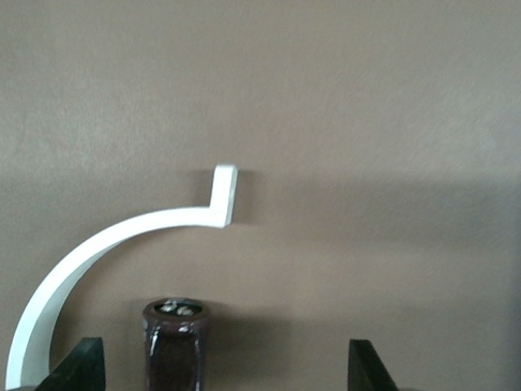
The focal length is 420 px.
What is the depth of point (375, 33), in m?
0.19
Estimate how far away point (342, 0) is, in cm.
18.6
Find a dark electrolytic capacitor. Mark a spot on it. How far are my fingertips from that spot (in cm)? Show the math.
Where the fingertips would meet: pixel (226, 361), depth ≈ 16.4 cm
Dark electrolytic capacitor: pixel (176, 322), depth ≈ 17.4 cm
Forward = object depth - fingertip depth = 17.4 - 16.4 = 1.0 cm
Right of the fingertips ≈ -2.1 cm
Down from the fingertips ≈ -1.3 cm
Straight-line distance = √(forward² + right² + down²) = √(1.0² + (-2.1)² + (-1.3)²) = 2.7 cm
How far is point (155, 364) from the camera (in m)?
0.17
